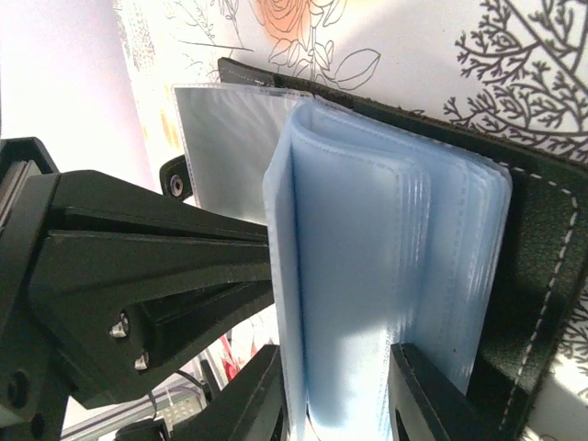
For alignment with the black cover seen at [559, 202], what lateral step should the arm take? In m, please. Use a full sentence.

Relative to the jaws, the side-to-side position of the black cover seen at [559, 202] is 0.033 m right.

